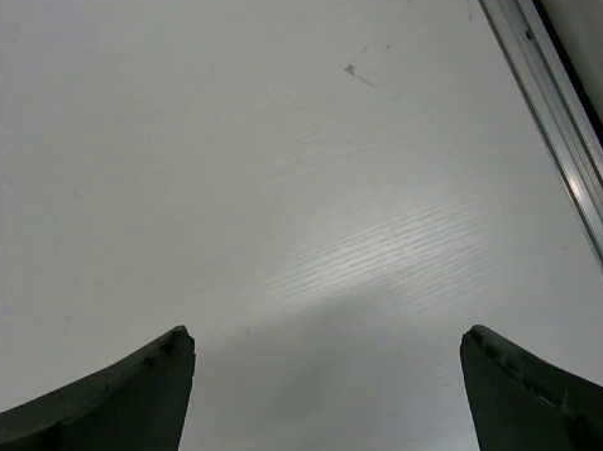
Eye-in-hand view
(1) Can you see the metal rail?
Solution: Yes.
(2) How far is it from the spot at pixel [594, 379] over to the spot at pixel [513, 430] (millimeters)? Answer in a sentence.
Solution: A string stretched from the spot at pixel [594, 379] to the spot at pixel [513, 430] would measure 268 mm.
